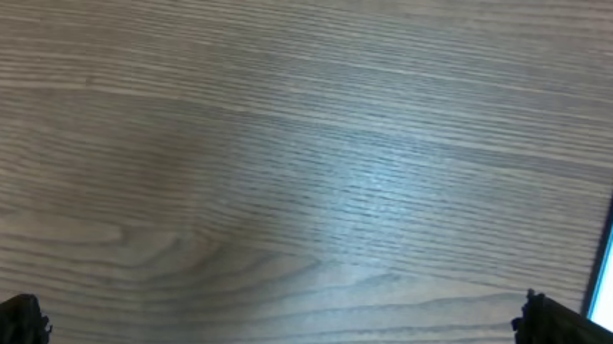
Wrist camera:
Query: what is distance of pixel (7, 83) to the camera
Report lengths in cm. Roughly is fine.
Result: 30 cm.
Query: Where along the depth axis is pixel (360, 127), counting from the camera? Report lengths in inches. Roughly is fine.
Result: 12 in.
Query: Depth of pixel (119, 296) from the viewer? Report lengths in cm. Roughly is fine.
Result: 30 cm.
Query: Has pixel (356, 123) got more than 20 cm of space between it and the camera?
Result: Yes.
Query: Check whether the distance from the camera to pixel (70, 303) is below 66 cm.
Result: Yes.
